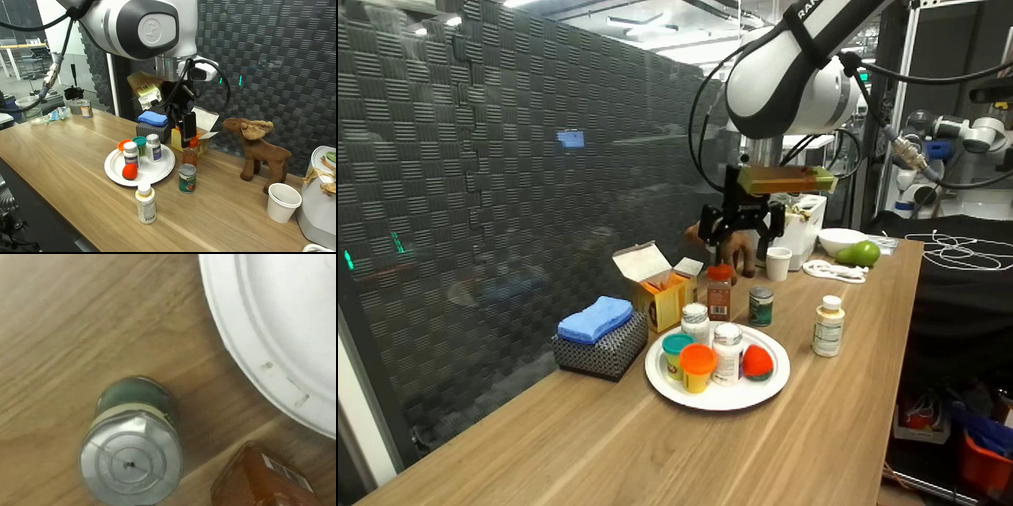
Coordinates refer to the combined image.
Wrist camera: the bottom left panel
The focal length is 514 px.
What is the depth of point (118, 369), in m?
0.268
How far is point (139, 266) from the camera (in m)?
0.250
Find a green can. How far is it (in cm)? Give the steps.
Location: (131, 454)
Edge pixels: (81, 448), (178, 437)
Span in pixels = √((178 - 81)² + (448 - 437)²) = 98 px
Physical span ≈ 4.1 cm
Distance = focal length × physical span / span in pixels = 514 × 4.1 / 98 = 21.5 cm
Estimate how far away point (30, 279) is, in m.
0.249
